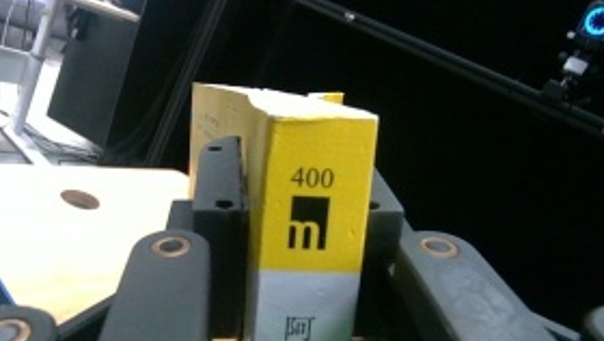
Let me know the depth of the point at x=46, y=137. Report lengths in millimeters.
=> 1972 mm.
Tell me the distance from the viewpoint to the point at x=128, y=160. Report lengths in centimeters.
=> 188.9 cm.
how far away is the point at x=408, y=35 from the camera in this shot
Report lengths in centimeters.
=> 130.9 cm.
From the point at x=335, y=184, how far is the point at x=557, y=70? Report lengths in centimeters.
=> 129.0 cm.
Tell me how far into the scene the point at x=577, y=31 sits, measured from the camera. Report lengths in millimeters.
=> 1136 mm.
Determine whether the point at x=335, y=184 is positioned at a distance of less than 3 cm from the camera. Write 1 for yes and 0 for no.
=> 0
